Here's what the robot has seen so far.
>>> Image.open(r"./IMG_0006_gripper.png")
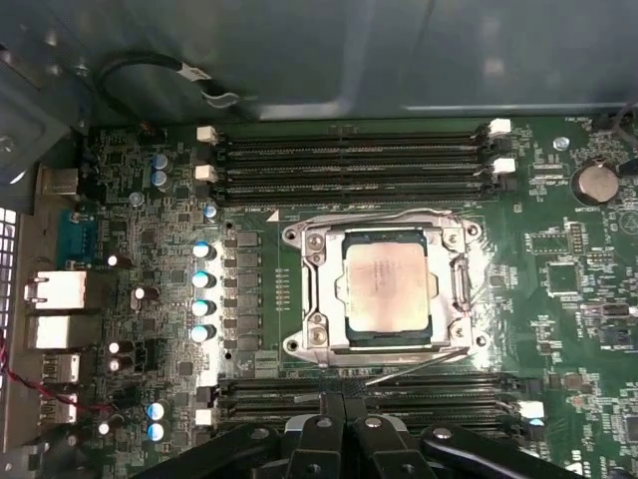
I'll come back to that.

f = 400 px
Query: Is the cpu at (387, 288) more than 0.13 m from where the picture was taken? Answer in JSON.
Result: {"value": true}
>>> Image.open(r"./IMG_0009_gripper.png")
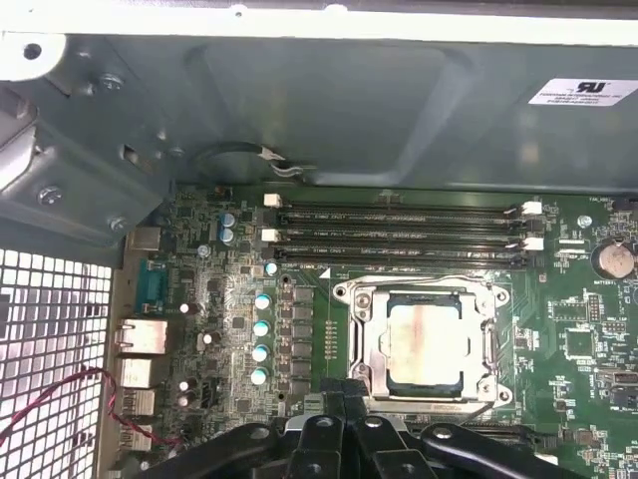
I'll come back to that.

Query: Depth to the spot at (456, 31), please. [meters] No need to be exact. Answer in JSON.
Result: {"value_m": 0.09}
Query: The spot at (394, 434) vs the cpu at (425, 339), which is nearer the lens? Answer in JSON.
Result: {"value": "spot at (394, 434)"}
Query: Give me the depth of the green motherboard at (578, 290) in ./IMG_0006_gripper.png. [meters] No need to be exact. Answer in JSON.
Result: {"value_m": 0.20}
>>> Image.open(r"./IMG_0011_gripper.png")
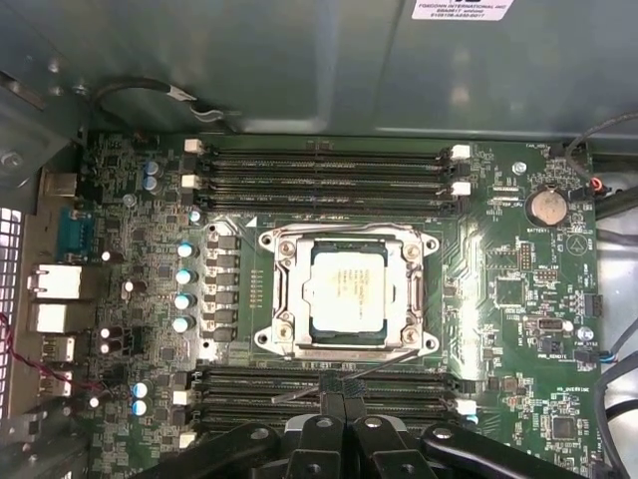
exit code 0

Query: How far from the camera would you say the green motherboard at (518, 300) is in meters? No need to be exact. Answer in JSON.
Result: {"value_m": 0.23}
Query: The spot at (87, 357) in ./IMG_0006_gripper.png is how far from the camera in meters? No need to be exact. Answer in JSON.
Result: {"value_m": 0.19}
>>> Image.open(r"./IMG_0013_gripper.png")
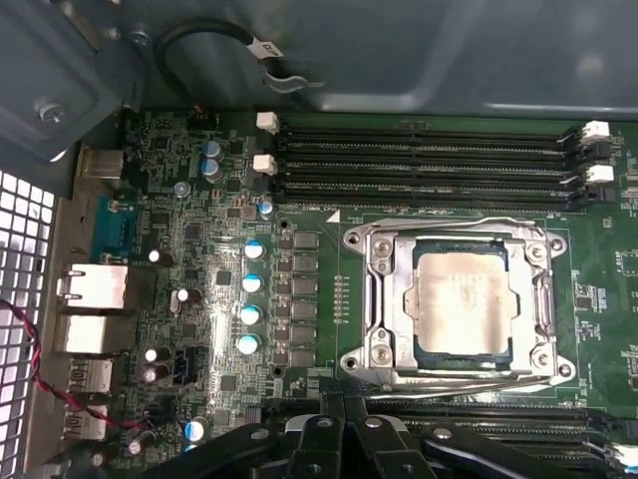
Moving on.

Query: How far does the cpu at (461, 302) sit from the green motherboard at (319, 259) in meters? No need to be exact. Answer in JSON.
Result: {"value_m": 0.07}
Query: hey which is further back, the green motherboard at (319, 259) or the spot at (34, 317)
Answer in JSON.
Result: {"value": "green motherboard at (319, 259)"}
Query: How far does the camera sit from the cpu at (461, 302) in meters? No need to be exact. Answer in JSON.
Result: {"value_m": 0.17}
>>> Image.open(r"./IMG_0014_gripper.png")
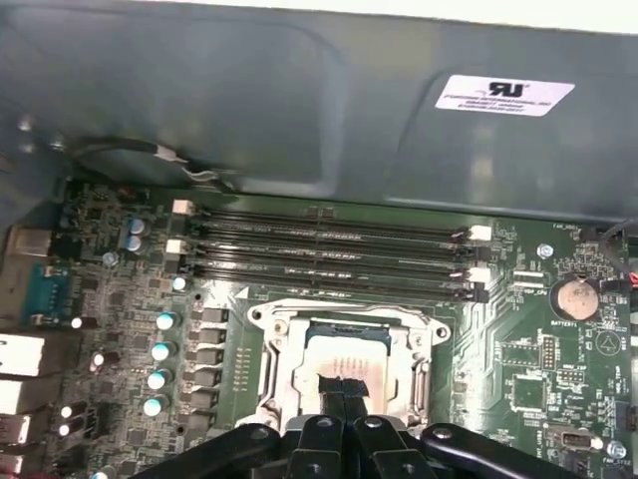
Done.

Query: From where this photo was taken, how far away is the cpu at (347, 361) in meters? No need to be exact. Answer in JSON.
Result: {"value_m": 0.19}
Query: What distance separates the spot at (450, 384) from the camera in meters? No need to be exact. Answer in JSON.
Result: {"value_m": 0.20}
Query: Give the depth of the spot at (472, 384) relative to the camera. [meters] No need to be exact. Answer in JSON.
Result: {"value_m": 0.20}
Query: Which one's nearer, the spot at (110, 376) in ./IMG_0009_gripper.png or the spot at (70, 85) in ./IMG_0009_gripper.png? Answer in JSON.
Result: {"value": "spot at (70, 85) in ./IMG_0009_gripper.png"}
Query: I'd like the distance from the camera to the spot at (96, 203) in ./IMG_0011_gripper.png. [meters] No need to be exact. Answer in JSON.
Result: {"value_m": 0.23}
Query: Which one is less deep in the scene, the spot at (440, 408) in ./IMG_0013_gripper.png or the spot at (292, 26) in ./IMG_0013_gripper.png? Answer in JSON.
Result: {"value": "spot at (292, 26) in ./IMG_0013_gripper.png"}
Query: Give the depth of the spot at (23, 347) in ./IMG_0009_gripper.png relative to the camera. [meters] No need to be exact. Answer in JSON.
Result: {"value_m": 0.14}
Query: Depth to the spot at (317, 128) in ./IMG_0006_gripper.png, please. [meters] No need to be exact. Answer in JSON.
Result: {"value_m": 0.22}
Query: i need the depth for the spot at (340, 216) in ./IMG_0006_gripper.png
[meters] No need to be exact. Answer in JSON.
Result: {"value_m": 0.21}
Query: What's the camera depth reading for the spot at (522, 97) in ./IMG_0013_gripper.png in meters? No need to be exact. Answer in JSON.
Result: {"value_m": 0.18}
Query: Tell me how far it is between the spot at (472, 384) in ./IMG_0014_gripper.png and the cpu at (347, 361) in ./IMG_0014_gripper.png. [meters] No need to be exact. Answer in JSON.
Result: {"value_m": 0.07}
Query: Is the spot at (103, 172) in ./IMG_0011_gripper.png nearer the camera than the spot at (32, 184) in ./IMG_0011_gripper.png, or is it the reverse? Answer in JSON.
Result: {"value": "spot at (32, 184) in ./IMG_0011_gripper.png"}
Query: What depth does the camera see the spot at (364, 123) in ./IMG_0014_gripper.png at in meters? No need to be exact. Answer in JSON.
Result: {"value_m": 0.13}
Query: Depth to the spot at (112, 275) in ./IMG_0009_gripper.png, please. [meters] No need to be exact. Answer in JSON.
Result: {"value_m": 0.20}
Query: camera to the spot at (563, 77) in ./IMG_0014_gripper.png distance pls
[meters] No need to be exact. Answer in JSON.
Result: {"value_m": 0.09}
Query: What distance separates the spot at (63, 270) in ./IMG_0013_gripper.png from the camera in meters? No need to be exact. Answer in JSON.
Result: {"value_m": 0.15}
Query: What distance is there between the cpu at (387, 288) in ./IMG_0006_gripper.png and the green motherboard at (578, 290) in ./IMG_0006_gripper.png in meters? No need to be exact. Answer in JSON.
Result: {"value_m": 0.10}
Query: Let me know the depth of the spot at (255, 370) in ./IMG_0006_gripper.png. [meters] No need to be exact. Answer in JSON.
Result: {"value_m": 0.20}
